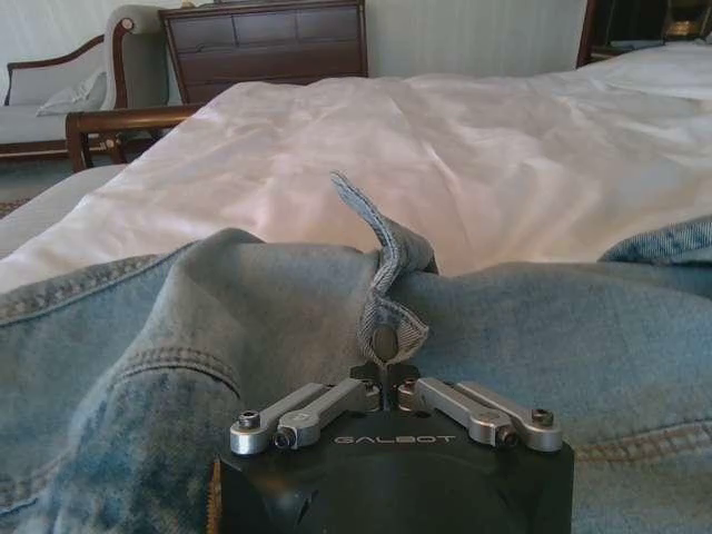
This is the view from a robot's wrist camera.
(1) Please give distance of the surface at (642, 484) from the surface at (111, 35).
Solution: ~282 cm
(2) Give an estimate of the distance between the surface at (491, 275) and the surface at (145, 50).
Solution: approx 290 cm
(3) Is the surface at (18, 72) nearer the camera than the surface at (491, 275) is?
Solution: no
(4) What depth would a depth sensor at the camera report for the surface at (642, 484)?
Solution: Its depth is about 19 cm.
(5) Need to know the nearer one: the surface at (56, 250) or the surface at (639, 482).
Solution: That's the surface at (639, 482).
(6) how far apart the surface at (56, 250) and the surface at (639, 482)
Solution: It's about 45 cm.
